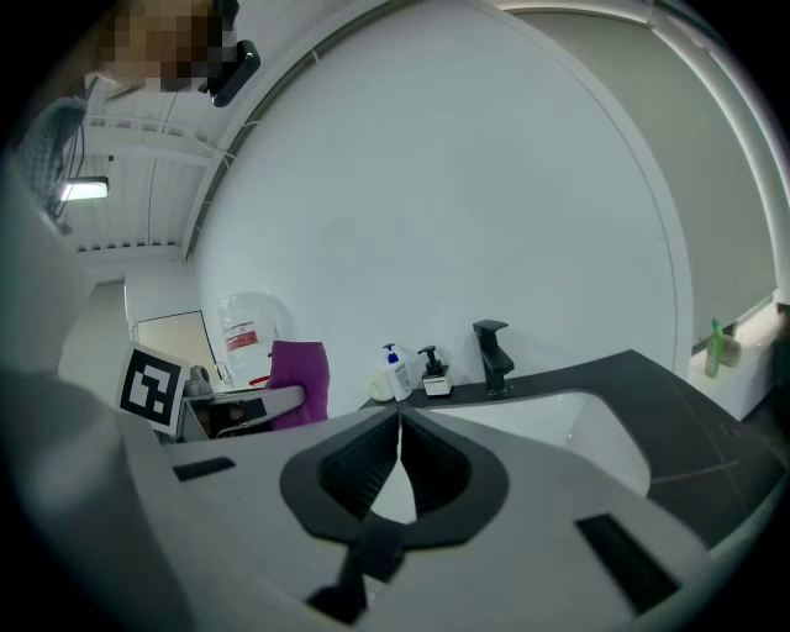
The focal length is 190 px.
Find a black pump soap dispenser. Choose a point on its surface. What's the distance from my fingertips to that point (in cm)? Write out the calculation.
Where the fingertips would meet: pixel (385, 403), depth ≈ 10.7 cm
Black pump soap dispenser: pixel (437, 383), depth ≈ 50.8 cm
Forward = object depth - fingertip depth = 50.8 - 10.7 = 40.1 cm
Right of the fingertips ≈ 12.3 cm
Down from the fingertips ≈ 13.9 cm
Distance = √(forward² + right² + down²) = √(40.1² + 12.3² + 13.9²) = 44.2 cm
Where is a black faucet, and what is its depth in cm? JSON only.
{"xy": [498, 363], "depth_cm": 33.8}
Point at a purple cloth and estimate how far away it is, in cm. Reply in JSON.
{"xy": [298, 363], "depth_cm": 19.5}
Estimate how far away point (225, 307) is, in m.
0.703
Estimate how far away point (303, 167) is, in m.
0.659
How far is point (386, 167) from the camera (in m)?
0.513
